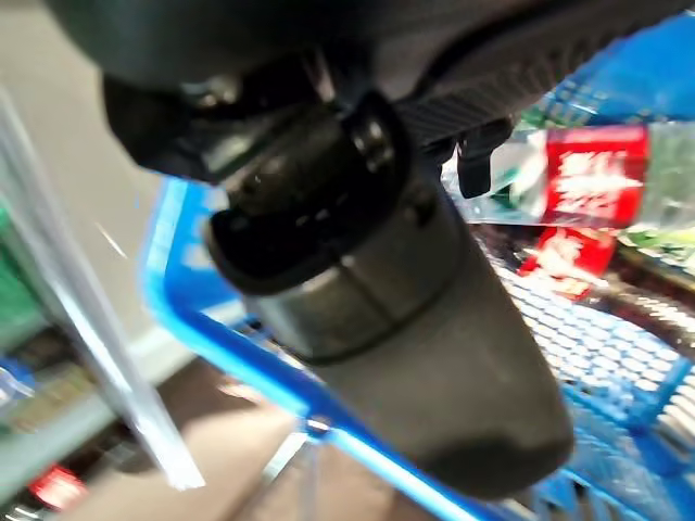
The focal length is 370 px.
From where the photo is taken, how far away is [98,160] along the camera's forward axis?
67.4cm

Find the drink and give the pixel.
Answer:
[576, 174]
